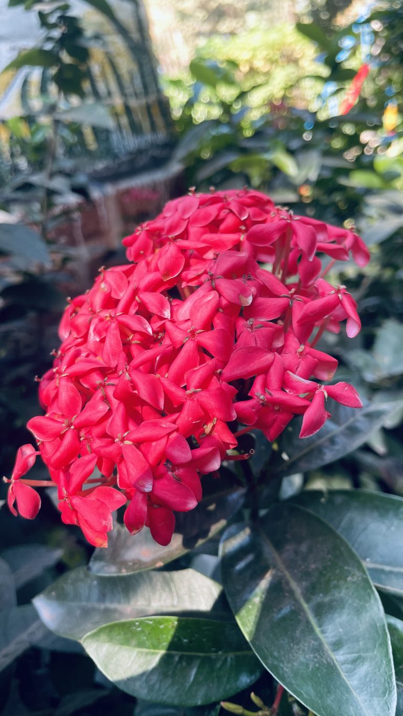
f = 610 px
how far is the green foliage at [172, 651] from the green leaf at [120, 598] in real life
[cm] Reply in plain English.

Somewhere around 3.4 cm.

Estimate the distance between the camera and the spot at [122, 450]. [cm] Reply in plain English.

That's 16.9 cm.

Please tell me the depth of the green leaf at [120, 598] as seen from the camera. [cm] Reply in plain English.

Roughly 23.5 cm.

